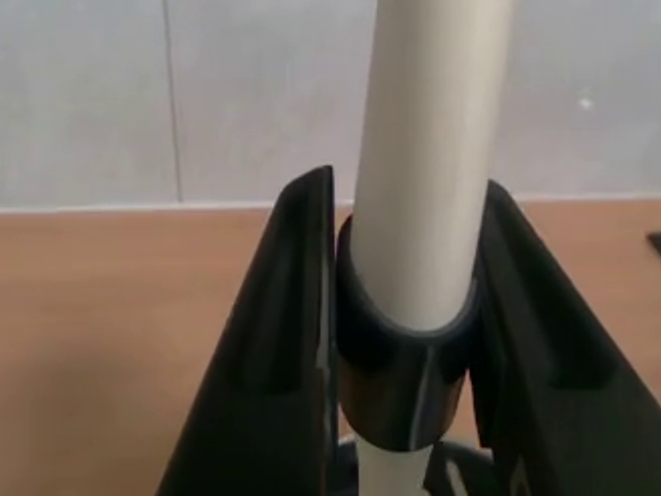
Q: What's the extra depth of the point at (579,184) beyond the point at (196,11)?
A: Around 19.1 cm deeper.
Q: Depth-wise, which is further back, the point at (69,488) or the point at (543,77)?
A: I'd go with the point at (543,77).
Q: depth of the point at (89,79)
A: It's about 61.3 cm away.
Q: Checking: how far is the point at (236,216) from my camera right now?
A: It's roughly 67.2 cm from the lens.
Q: Give the depth of the point at (111,166) relative to the camera.
A: The depth is 68.0 cm.
Q: Straight-line distance, the point at (89,79) to the point at (579,184)?
A: I get 55.3 cm.
